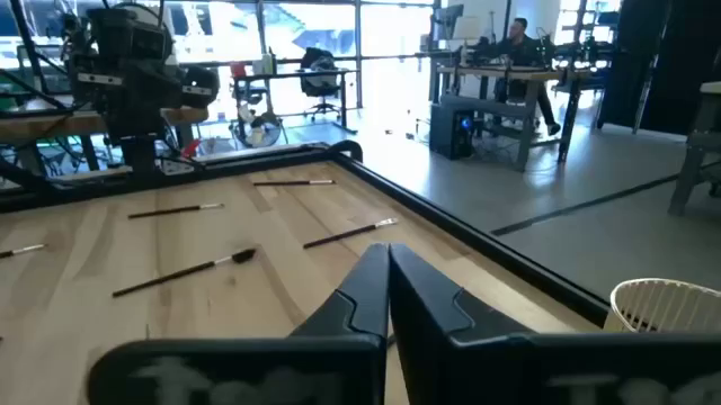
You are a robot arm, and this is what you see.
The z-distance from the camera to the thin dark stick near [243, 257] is 43.9 centimeters.
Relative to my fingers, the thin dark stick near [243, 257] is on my left.
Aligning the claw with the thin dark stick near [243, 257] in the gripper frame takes 14.9 centimeters left and 16.2 centimeters down.
